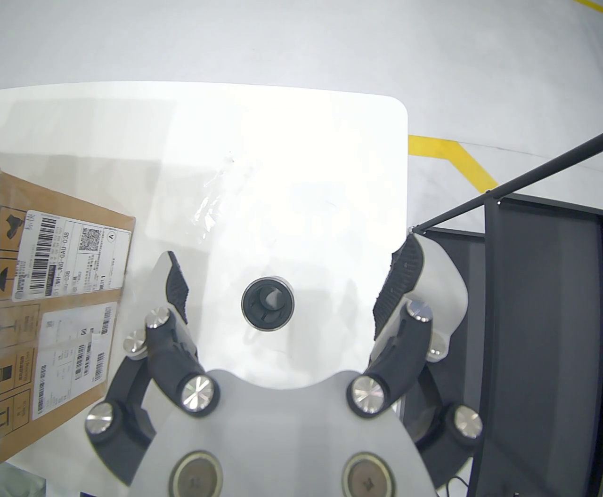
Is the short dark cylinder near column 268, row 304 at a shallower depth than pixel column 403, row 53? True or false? True.
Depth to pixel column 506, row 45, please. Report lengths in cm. 108 cm.
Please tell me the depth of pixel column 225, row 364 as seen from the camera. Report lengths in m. 0.27 m.
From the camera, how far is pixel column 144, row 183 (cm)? 31 cm.
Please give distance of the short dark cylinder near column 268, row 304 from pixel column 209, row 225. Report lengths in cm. 14 cm.
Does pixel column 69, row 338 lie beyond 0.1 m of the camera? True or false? True.
